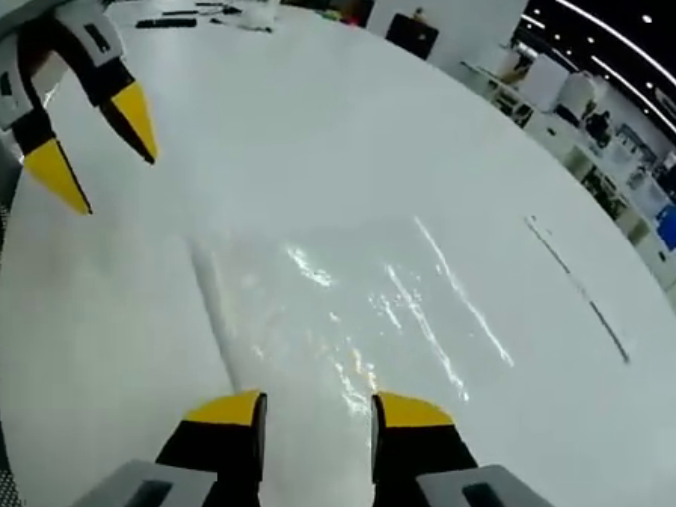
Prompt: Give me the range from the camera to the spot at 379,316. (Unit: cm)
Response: 22.3

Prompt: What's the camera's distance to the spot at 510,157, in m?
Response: 0.600

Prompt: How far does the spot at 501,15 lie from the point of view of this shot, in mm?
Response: 1754

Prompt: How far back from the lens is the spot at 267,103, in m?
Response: 0.384

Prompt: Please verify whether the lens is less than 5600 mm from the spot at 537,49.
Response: yes

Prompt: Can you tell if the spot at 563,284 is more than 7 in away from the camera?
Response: yes

